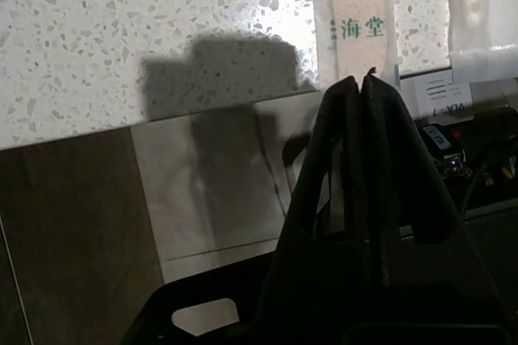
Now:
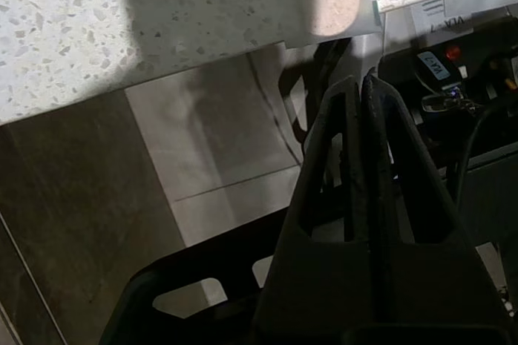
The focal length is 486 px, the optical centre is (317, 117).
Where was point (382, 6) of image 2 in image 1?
[402, 70]
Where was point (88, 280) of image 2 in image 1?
[75, 327]
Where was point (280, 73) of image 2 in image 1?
[285, 143]
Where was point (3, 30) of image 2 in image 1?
[94, 58]
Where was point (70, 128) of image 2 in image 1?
[81, 173]
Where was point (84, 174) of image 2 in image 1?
[87, 220]
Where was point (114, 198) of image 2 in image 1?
[110, 248]
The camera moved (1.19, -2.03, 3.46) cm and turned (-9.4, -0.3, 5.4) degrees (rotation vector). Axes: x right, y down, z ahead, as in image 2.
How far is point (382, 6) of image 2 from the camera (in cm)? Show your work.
Same point in image 1: (402, 70)
Lens distortion: small
Without the rotation = (402, 70) rotated by (9.4, 0.3, -5.4) degrees = (399, -21)
Shift in y = -21 - 6 = -27 px
Pixels from centre = -21 - 117 = -138 px
Depth = (focal length × move down - pixels from centre × move ahead) / shift = (486 × (-2.03) - (-138) × 3.46) / (-27) = (-986.58 - (-477.48)) / (-27) = -509.1 / (-27) = 18.9 cm
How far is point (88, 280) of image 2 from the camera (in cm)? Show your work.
Same point in image 1: (75, 327)
Lens distortion: small
Without the rotation = (75, 327) rotated by (9.4, 0.3, -5.4) degrees = (108, 258)
Shift in y = 258 - 280 = -22 px
Pixels from centre = 258 - 117 = 141 px
Depth = (focal length × move down - pixels from centre × move ahead) / shift = (486 × (-2.03) - 141 × 3.46) / (-22) = (-986.58 - 487.86) / (-22) = -1474.44 / (-22) = 67.0 cm
